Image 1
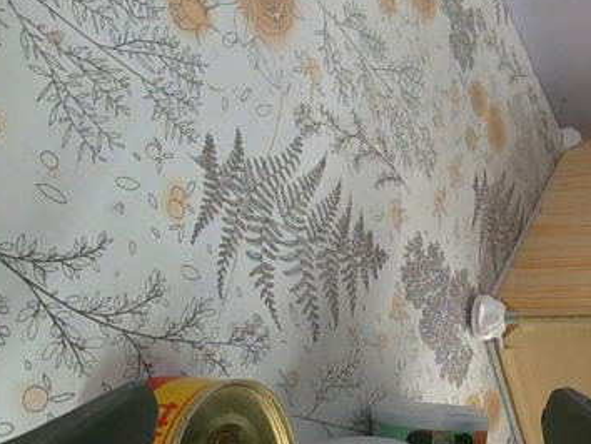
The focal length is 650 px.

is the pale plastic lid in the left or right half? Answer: right
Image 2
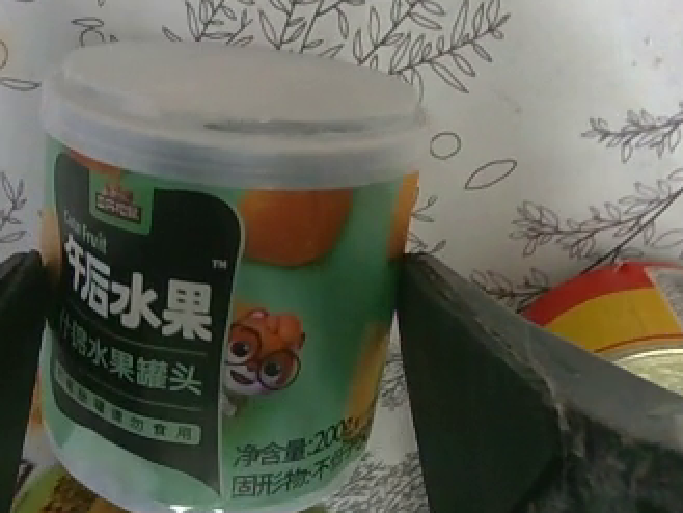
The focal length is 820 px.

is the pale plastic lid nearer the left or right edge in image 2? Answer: left
